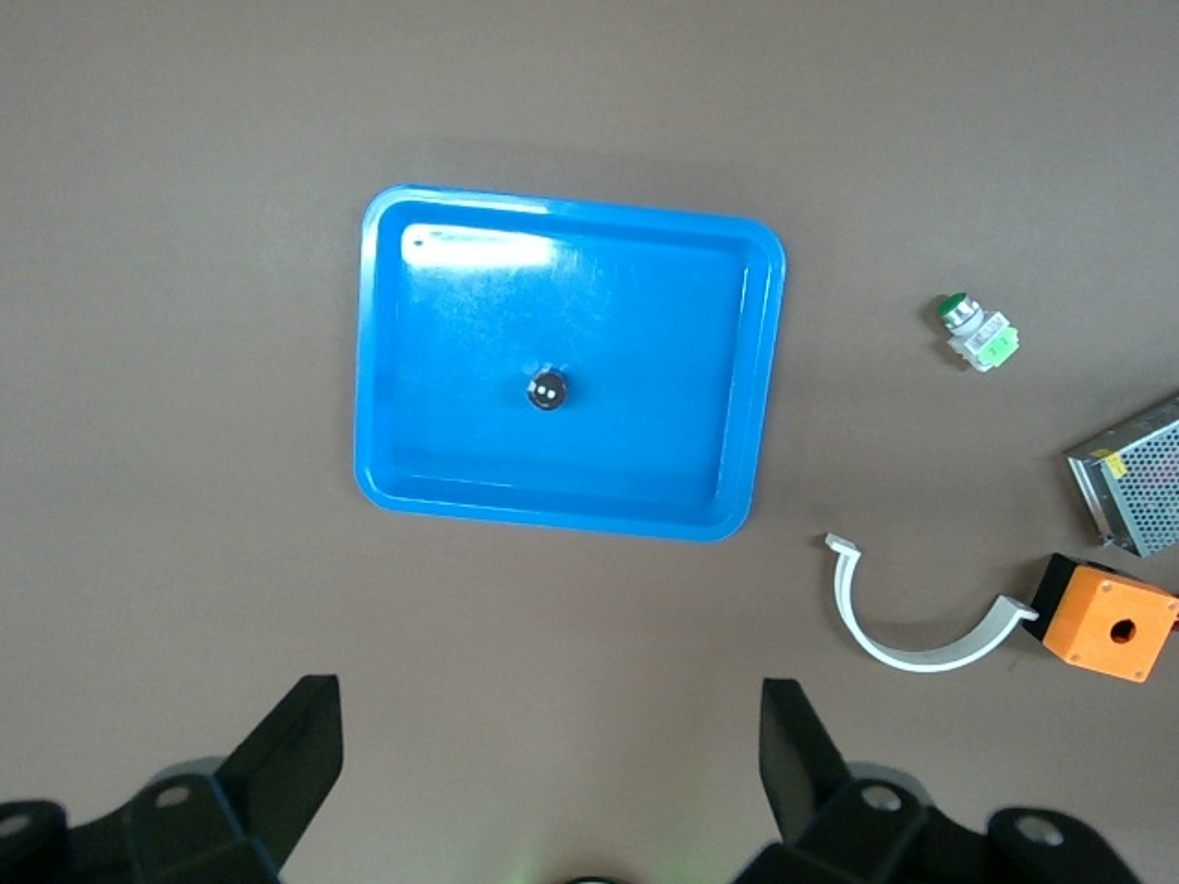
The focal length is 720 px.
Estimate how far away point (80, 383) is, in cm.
60.9
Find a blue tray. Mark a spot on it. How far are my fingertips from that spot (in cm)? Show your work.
Where the fingertips would meet: at (550, 719), depth ≈ 16.4 cm
Blue tray: at (562, 360), depth ≈ 60.2 cm
Forward = object depth − fingertip depth = 60.2 − 16.4 = 43.8 cm
Right of the fingertips ≈ -1.7 cm
Down from the fingertips ≈ -13.8 cm
Total distance = √(forward² + right² + down²) = √(43.8² + (-1.7)² + (-13.8)²) = 46.0 cm
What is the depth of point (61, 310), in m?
0.60
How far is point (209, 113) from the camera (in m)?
0.56
